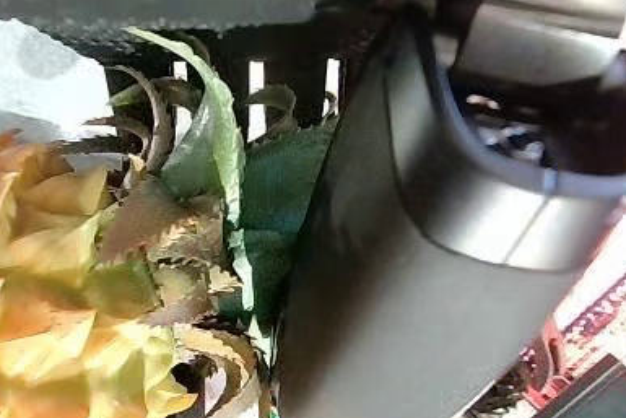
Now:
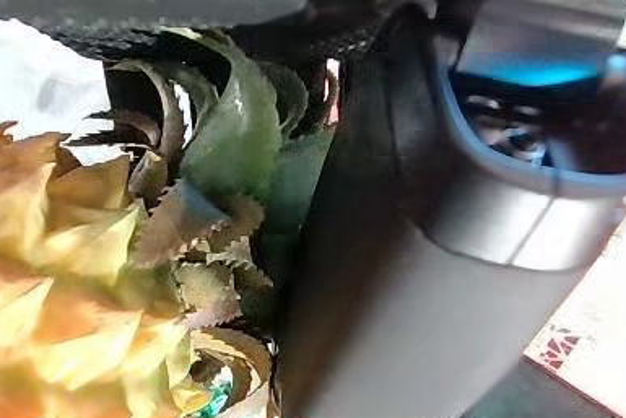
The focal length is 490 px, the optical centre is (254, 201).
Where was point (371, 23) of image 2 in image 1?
on the gripper
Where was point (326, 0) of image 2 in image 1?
on the gripper
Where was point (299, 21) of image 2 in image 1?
on the gripper
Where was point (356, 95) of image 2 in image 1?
on the gripper
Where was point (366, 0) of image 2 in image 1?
on the gripper
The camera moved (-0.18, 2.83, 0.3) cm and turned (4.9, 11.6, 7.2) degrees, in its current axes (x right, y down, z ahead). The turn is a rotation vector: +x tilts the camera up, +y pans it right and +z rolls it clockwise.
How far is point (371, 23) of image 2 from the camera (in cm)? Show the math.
In image 1: it moves with the camera, so can't triangulate
Estimated depth ≈ 7.0 cm
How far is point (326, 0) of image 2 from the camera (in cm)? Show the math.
In image 1: it moves with the camera, so can't triangulate
Estimated depth ≈ 6.1 cm
